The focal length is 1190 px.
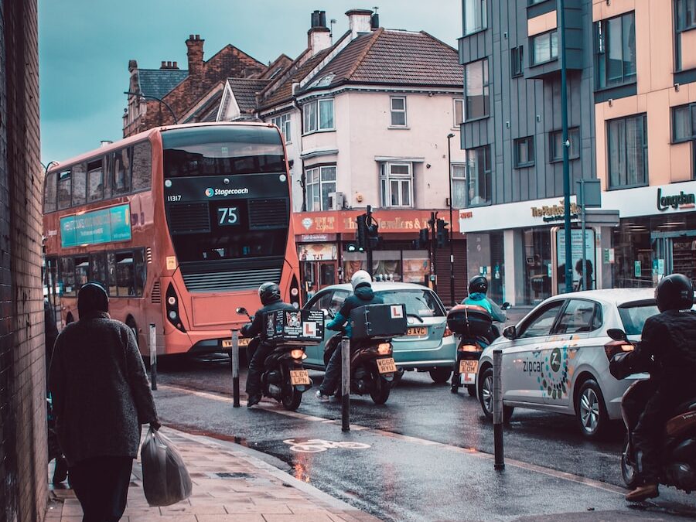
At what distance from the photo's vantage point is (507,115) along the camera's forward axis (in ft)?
145

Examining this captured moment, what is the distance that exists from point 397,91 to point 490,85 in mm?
14042

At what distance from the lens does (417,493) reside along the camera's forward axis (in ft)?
31.3

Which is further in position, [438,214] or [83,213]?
[438,214]

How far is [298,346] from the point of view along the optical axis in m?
15.9

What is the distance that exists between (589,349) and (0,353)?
26.1ft

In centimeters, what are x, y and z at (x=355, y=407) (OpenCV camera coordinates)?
(10, 199, 1616)

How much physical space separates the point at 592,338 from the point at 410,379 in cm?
816

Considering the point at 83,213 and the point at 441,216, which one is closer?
the point at 83,213

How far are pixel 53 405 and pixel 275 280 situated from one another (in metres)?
17.2

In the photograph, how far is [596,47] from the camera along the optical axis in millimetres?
38882

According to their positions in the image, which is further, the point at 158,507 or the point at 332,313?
the point at 332,313

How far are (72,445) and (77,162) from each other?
20.9m

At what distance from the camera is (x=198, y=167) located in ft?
75.9

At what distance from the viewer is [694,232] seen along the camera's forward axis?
115ft

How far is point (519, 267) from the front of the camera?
44518mm

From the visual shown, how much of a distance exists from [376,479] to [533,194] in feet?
109

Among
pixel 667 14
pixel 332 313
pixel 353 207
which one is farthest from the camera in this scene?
pixel 353 207

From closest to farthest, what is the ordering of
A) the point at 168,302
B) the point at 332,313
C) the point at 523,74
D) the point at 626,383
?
1. the point at 626,383
2. the point at 332,313
3. the point at 168,302
4. the point at 523,74

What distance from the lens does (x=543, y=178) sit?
42.0 m

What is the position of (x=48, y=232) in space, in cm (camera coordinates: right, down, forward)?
(-733, -70, 2930)

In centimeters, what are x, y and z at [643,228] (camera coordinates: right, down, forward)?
(928, -102, 3720)

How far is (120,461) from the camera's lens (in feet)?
22.6
